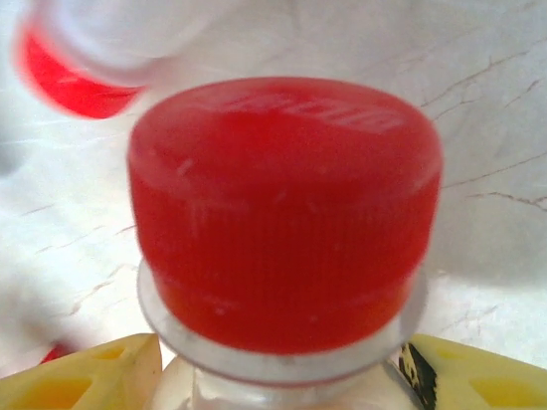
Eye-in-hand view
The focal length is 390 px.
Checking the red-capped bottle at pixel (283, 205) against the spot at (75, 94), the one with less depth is the red-capped bottle at pixel (283, 205).
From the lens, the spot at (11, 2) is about 119 millimeters away.
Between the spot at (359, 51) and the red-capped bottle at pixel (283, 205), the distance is 47 millimeters.
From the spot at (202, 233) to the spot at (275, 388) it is 30 millimeters.
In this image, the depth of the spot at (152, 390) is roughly 86 millimeters.
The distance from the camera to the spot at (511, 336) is 106 millimeters.
